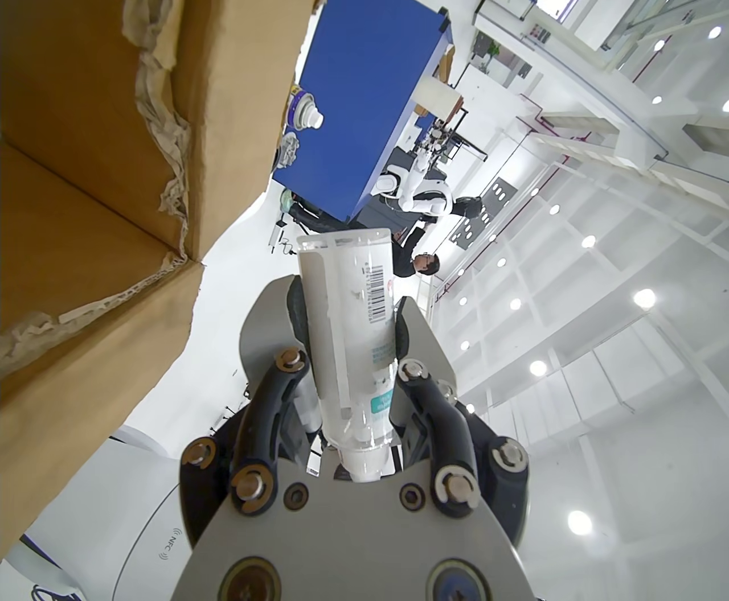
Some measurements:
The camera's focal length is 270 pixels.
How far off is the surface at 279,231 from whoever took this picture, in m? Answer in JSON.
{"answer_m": 2.944}
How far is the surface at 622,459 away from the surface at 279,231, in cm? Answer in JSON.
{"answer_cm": 631.0}
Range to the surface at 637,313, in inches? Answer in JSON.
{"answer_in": 209.0}
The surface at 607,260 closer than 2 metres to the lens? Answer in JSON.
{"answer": false}
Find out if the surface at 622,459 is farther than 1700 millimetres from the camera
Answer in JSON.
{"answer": true}
